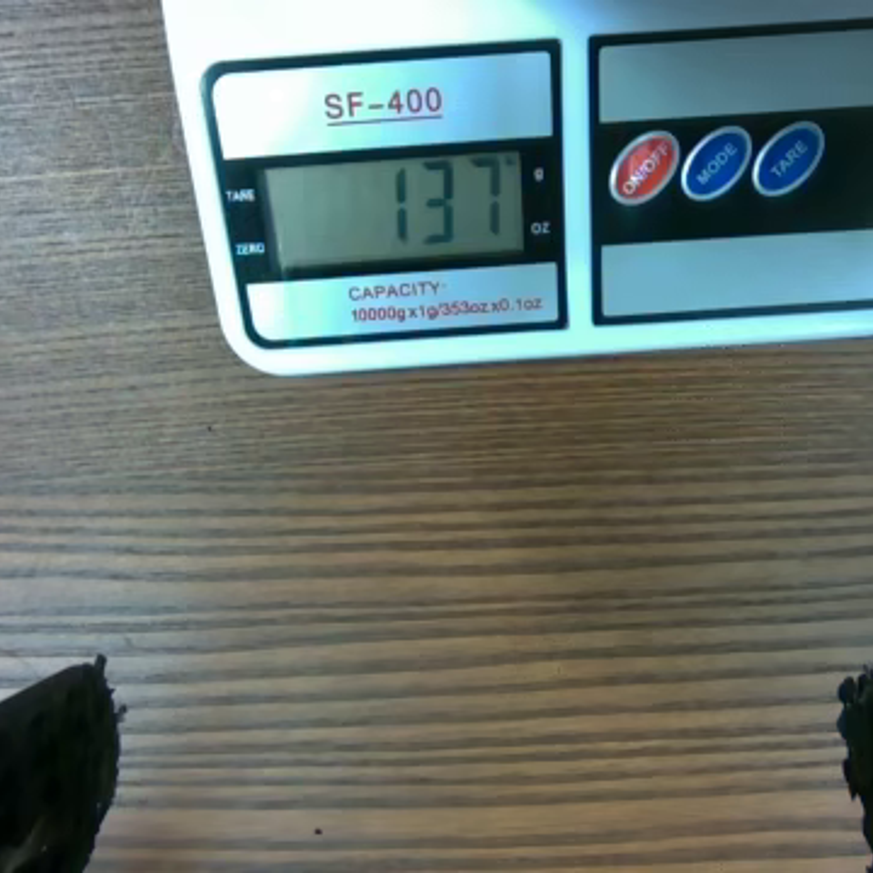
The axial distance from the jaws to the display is 4 in.
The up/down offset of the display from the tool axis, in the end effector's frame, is 2 in up.
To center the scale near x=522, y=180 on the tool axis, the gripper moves 0 in right and 2 in up.
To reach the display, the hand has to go left.
